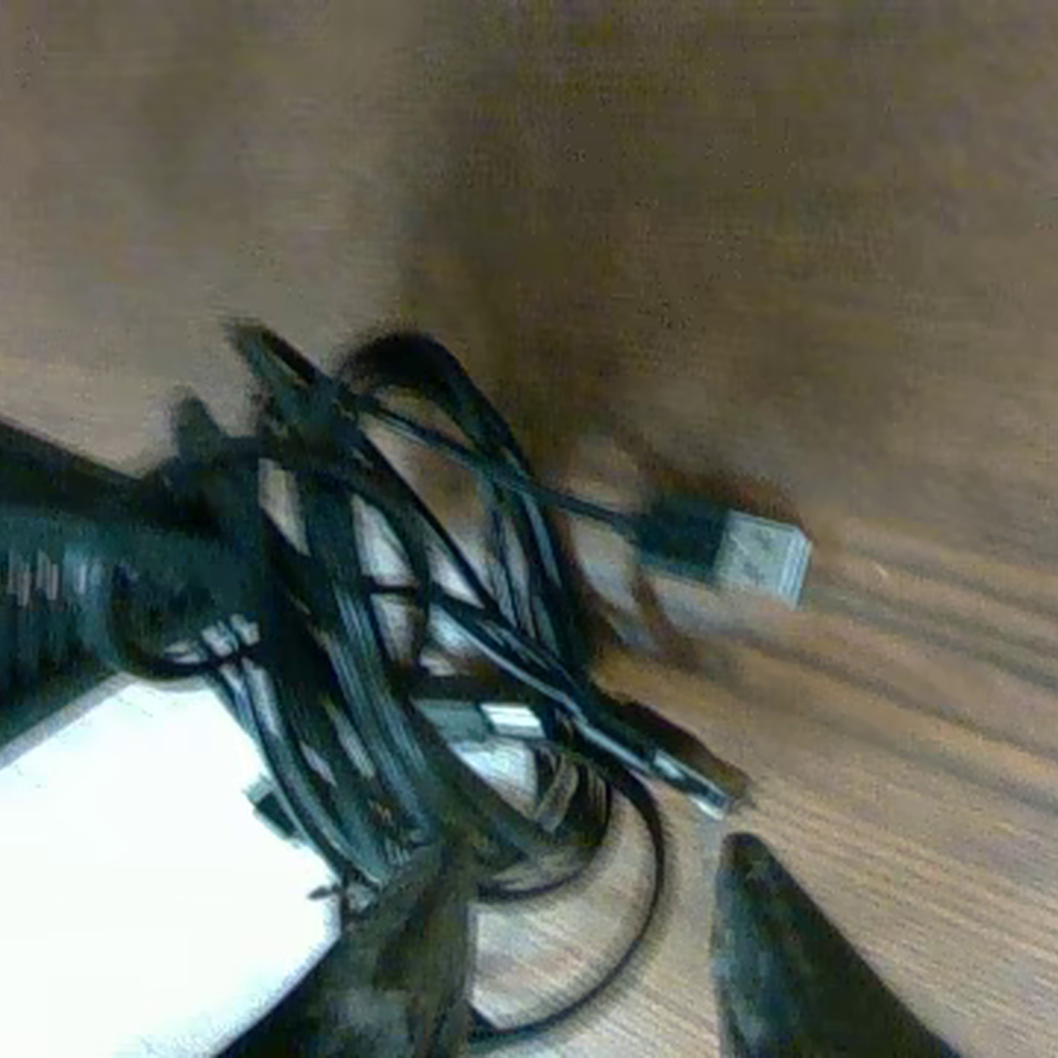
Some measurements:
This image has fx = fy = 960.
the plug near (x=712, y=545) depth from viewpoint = 0.177 m
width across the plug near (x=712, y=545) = 0.014 m
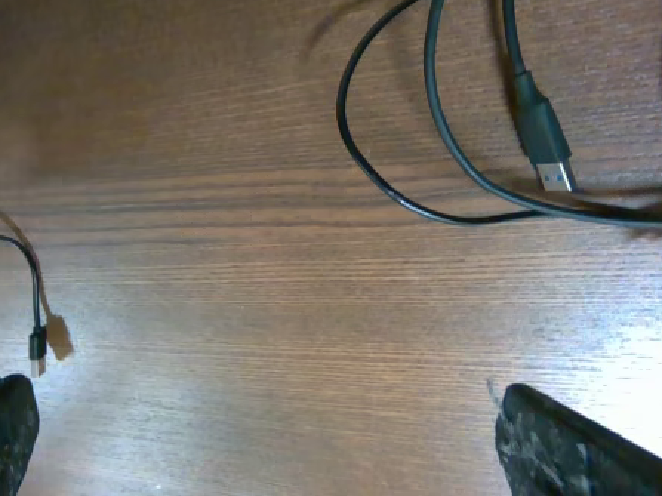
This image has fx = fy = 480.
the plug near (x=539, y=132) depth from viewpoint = 0.186 m
